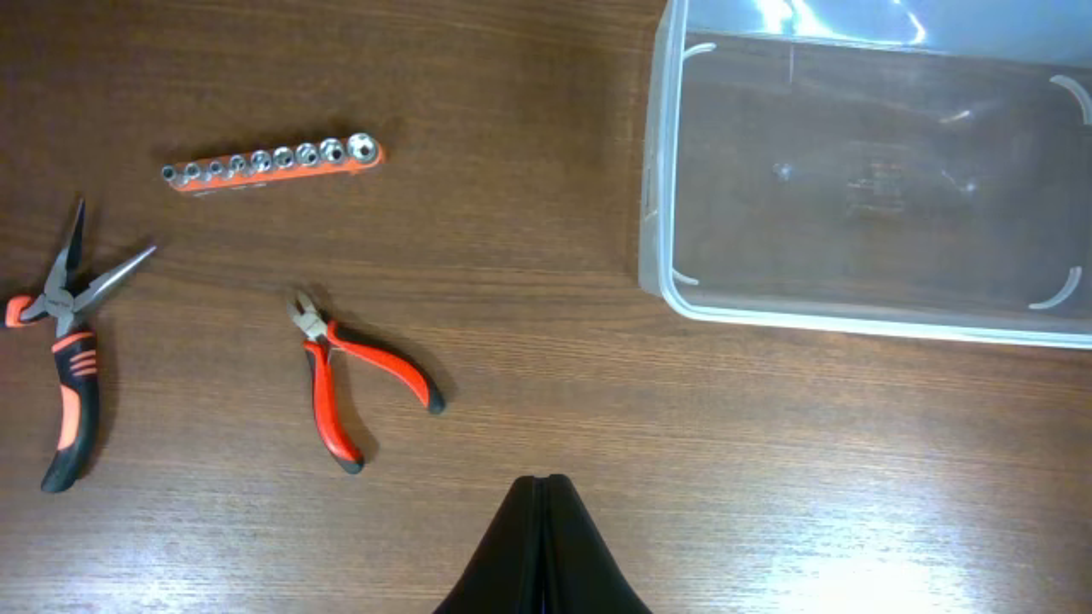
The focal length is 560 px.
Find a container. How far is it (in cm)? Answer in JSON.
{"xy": [865, 205], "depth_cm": 34.3}
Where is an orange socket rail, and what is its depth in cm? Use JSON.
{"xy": [236, 171], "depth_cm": 31.2}
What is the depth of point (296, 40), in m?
0.325
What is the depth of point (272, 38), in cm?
32.5
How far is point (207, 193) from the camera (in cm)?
32.4
